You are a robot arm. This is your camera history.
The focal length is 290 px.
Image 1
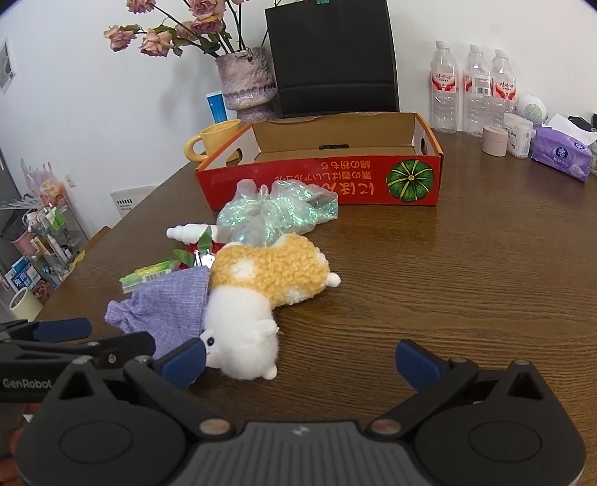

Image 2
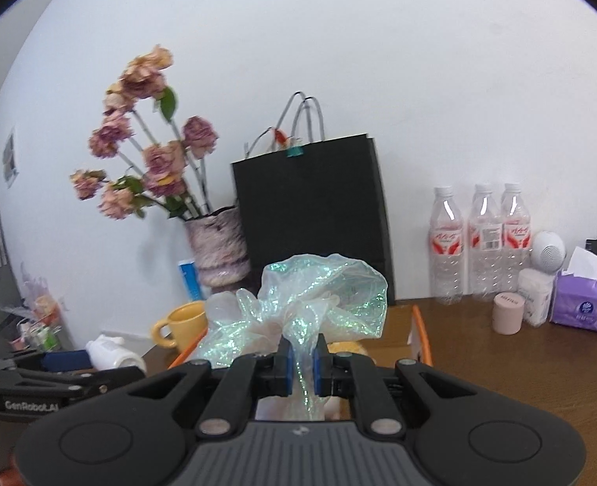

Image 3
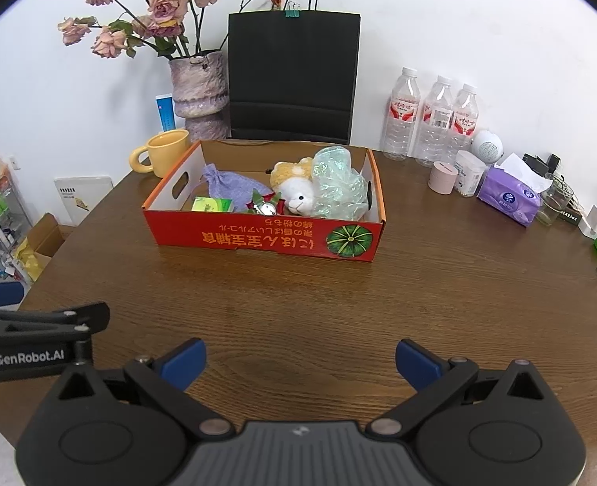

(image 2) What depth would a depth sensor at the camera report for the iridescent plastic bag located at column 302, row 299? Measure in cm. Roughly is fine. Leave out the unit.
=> 14
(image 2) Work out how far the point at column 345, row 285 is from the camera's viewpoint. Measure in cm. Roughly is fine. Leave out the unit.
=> 15
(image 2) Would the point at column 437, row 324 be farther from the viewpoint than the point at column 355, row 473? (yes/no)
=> yes
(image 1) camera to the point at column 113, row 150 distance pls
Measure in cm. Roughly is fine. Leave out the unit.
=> 102
